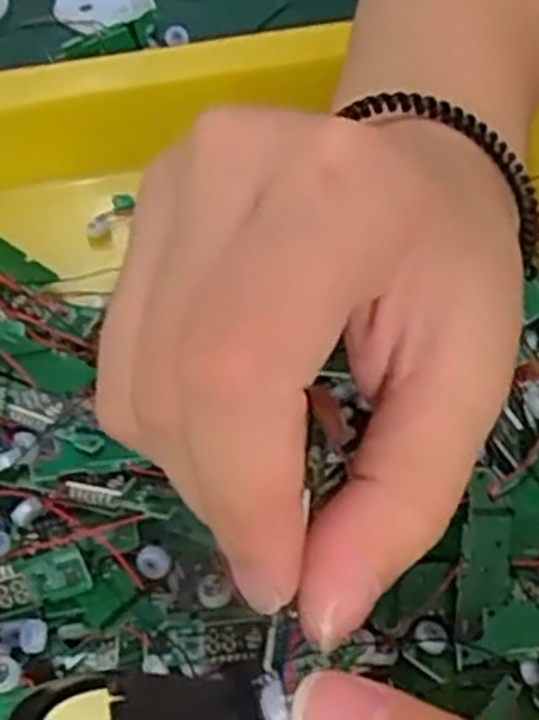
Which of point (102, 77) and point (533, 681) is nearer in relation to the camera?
point (533, 681)

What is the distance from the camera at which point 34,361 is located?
0.26 metres

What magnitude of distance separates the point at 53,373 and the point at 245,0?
0.17 meters

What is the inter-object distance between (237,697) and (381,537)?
33 millimetres

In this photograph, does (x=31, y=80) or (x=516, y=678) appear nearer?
(x=516, y=678)

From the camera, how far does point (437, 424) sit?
0.16 metres

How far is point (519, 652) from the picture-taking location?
23.8 centimetres

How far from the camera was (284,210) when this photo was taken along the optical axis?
0.14 metres

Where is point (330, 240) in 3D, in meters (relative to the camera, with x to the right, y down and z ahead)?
(0.008, -0.017, 0.132)

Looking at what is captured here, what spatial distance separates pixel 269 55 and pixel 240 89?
1.5 cm

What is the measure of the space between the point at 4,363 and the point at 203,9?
161 millimetres

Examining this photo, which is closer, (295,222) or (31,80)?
(295,222)

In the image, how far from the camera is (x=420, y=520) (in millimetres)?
152

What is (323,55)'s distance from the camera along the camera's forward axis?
30.3 cm

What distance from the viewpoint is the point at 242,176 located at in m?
0.15

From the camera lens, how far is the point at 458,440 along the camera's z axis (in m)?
0.16

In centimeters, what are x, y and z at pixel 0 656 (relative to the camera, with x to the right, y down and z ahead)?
(-6.6, 7.3, 23.5)

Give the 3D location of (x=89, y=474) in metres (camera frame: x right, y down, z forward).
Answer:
(-0.044, 0.028, 0.234)

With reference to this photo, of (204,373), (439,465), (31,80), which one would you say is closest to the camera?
(204,373)

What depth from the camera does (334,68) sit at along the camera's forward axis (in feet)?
1.00

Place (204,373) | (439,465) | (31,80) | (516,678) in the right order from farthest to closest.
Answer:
(31,80) → (516,678) → (439,465) → (204,373)
